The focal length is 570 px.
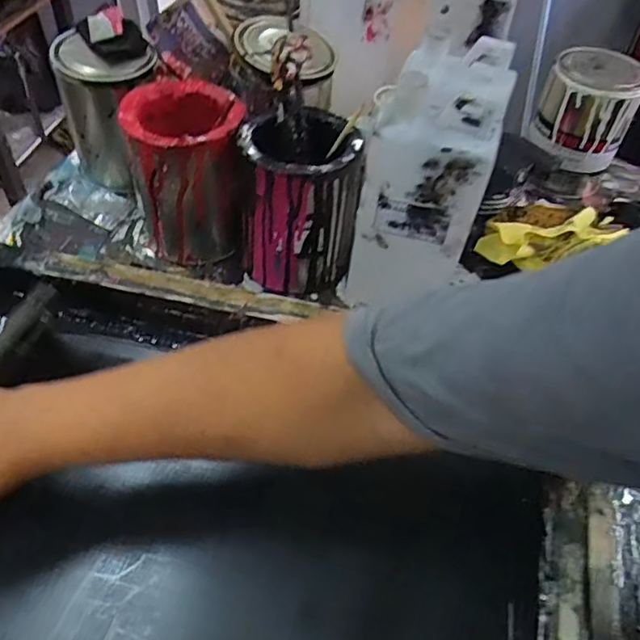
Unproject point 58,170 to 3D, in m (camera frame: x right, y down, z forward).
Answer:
(-0.322, -0.183, 0.706)

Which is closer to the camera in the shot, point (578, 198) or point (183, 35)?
point (183, 35)

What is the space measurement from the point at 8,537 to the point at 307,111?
424 millimetres

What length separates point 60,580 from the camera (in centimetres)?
38.3

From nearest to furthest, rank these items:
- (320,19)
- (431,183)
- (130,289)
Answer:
(431,183) → (130,289) → (320,19)

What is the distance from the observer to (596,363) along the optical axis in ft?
0.817

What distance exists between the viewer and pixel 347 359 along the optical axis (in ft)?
1.040

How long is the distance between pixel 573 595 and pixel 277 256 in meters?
0.359

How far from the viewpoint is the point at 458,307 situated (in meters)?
0.296

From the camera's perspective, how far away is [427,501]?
1.579 feet

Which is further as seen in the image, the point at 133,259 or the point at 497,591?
the point at 133,259

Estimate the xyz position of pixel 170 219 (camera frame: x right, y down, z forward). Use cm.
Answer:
(-14.3, -9.6, 54.9)

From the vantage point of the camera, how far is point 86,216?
0.659 meters

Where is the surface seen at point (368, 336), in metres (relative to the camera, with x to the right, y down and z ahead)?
(0.027, 0.009, 0.316)

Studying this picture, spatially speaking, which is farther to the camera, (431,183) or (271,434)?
(431,183)

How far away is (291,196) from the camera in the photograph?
1.601ft

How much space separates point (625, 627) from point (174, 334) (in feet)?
1.392

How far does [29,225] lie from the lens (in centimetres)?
63.7

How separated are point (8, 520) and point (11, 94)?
6.474ft

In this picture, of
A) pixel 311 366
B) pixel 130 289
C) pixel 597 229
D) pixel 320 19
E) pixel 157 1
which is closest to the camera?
pixel 311 366

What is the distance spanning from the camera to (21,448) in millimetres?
347

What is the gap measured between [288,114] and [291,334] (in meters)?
0.269

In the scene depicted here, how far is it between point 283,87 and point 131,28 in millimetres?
234
